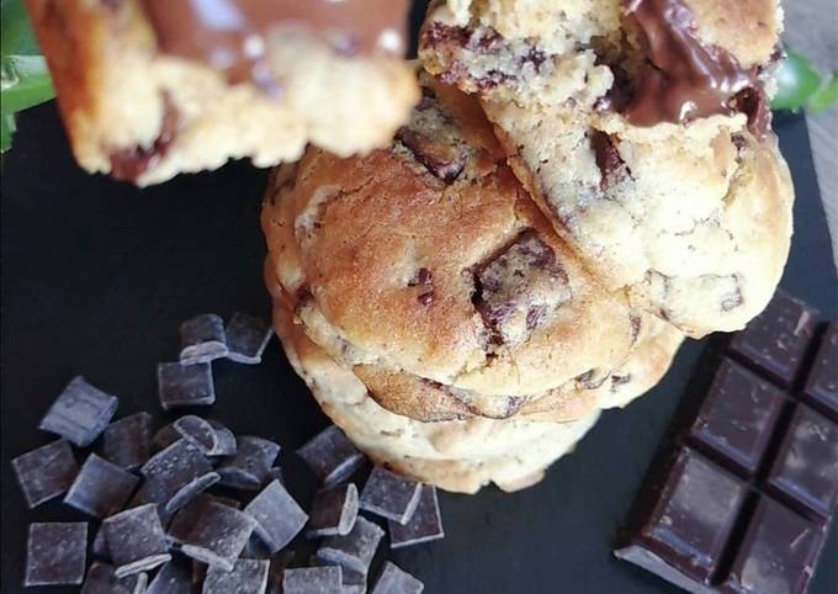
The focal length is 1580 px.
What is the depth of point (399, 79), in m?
0.260
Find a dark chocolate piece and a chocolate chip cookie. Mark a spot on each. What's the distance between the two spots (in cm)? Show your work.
Dark chocolate piece: at (688, 521), depth: about 39.9 cm
Chocolate chip cookie: at (440, 263), depth: about 34.5 cm
Offset across the image: about 9.0 cm
Depth offset = 39.9 - 34.5 = 5.4 cm
Straight-line distance = sqrt(offset across the image^2 + depth offset^2) = sqrt(9.0^2 + 5.4^2) = 10.5 cm
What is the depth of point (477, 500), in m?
0.404
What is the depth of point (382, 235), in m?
0.348
